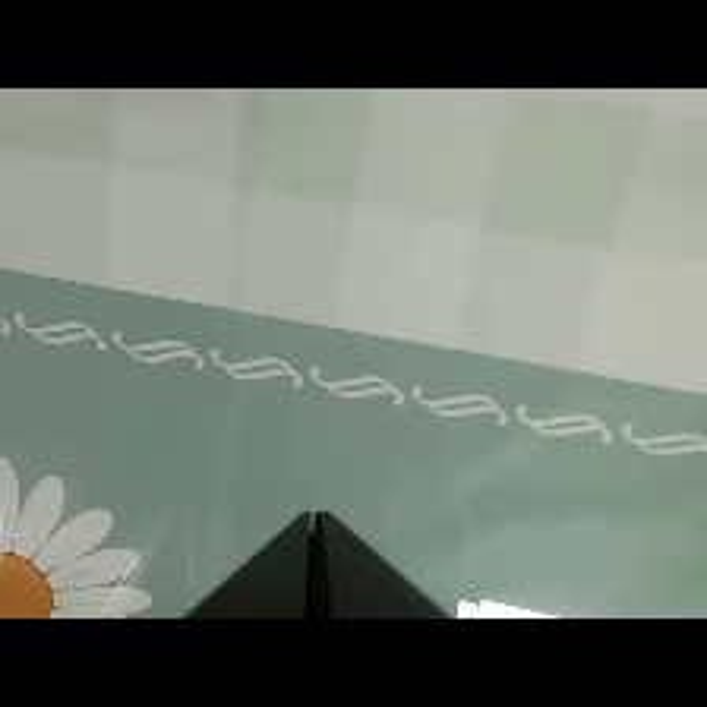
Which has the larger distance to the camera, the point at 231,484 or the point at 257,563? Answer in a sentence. Of the point at 231,484 and the point at 257,563, the more remote from the camera is the point at 231,484.
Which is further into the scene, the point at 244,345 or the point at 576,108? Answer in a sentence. In terms of distance to the camera, between the point at 244,345 and the point at 576,108 the larger belongs to the point at 244,345.
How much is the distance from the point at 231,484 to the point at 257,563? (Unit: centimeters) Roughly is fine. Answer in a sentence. A straight line from the point at 231,484 to the point at 257,563 would be 12 cm long.
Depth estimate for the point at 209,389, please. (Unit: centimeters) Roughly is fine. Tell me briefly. The point at 209,389 sits 27 cm from the camera.
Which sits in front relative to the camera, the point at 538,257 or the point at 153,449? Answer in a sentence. Of the point at 538,257 and the point at 153,449, the shallower in depth is the point at 538,257.
